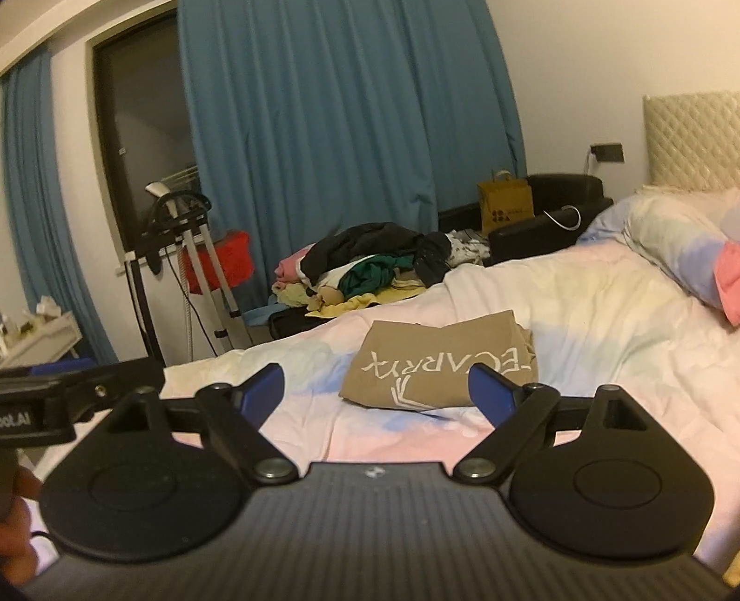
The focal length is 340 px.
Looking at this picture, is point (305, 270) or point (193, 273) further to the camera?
point (305, 270)

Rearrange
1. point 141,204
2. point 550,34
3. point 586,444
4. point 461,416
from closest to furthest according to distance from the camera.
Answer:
point 586,444
point 461,416
point 550,34
point 141,204

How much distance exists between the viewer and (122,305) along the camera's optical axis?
5.335 feet

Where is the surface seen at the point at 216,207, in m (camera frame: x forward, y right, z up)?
(1.480, -0.725, 0.430)

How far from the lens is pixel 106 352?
1.609 metres

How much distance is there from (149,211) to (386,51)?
1.568 m

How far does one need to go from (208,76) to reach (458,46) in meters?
1.346

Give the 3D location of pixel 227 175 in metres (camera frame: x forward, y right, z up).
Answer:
(1.488, -0.688, 0.595)

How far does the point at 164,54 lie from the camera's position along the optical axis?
1346 mm

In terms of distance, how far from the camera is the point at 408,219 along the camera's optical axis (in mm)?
1711

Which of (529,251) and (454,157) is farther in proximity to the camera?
(454,157)

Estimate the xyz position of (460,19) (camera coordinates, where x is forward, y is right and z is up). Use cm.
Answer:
(144.5, 51.2, 159.9)

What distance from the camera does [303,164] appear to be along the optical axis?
1.563m

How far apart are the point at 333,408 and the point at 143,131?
1.935 m

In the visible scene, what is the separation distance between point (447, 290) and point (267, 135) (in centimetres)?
122.4

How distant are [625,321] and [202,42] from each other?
6.520ft

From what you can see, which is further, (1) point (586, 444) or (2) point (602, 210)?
(2) point (602, 210)

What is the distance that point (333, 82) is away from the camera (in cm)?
145.1

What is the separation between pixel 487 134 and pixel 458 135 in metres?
0.199

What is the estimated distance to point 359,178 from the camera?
1.640 meters

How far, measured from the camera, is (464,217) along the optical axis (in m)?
1.771

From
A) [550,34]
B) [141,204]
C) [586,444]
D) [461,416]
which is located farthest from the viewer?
[141,204]

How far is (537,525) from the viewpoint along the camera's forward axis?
40 mm
